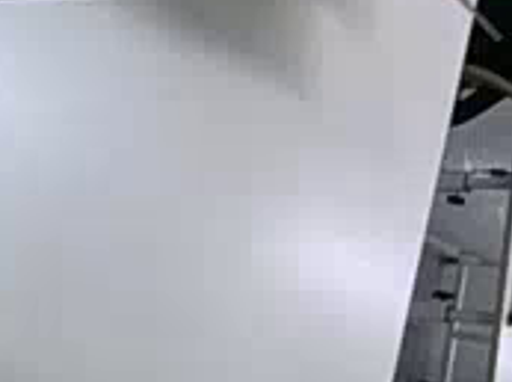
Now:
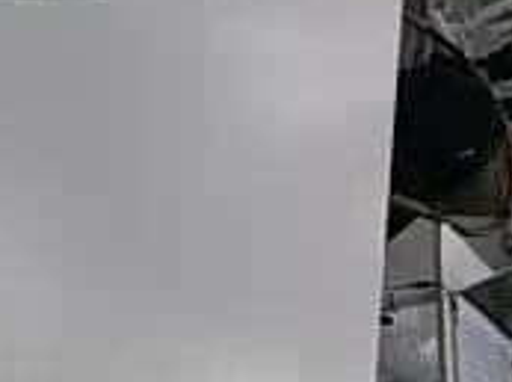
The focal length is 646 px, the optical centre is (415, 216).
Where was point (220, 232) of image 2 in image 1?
[246, 126]
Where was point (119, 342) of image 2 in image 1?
[118, 242]
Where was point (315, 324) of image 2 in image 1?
[350, 224]
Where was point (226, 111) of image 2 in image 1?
out of view
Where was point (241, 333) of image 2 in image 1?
[261, 234]
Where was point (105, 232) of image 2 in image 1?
[105, 126]
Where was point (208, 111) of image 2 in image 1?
out of view
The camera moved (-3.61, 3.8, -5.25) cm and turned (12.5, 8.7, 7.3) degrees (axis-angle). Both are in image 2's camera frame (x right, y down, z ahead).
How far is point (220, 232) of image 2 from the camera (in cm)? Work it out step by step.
Match in image 1: (246, 126)
Lens distortion: small
Without the rotation = (246, 126) rotated by (-12.5, -8.7, -7.3) degrees = (135, 296)
Disparity in x = 135 - 220 = -85 px
Pixels from centre = 135 - 415 = -280 px
Depth = (focal length * move right - pixels from centre * move ahead) / disparity = (646 * (-3.61) - (-280) * (-5.25)) / (-85) = (-2332.06 - 1470) / (-85) = -3802.06 / (-85) = 44.7 cm
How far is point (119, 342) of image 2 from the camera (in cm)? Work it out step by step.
Match in image 1: (118, 242)
Lens distortion: small
Without the rotation = (118, 242) rotated by (-12.5, -8.7, -7.3) degrees = (-11, 446)
Disparity in x = -11 - 119 = -130 px
Pixels from centre = -11 - 415 = -426 px
Depth = (focal length * move right - pixels from centre * move ahead) / disparity = (646 * (-3.61) - (-426) * (-5.25)) / (-130) = (-2332.06 - 2236.5) / (-130) = -4568.56 / (-130) = 35.1 cm
